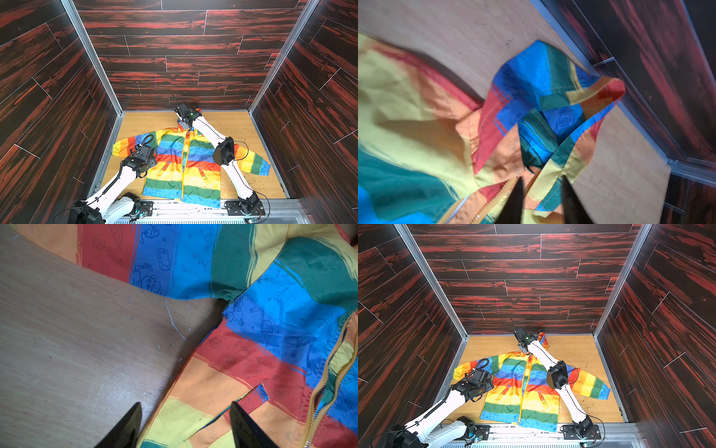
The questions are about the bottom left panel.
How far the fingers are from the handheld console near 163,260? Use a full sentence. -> The separation between the fingertips and the handheld console near 163,260 measures 16.3 centimeters.
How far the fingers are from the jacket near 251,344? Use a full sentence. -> The separation between the fingertips and the jacket near 251,344 measures 14.2 centimeters.
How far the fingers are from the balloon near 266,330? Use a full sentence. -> The separation between the fingertips and the balloon near 266,330 measures 16.9 centimeters.
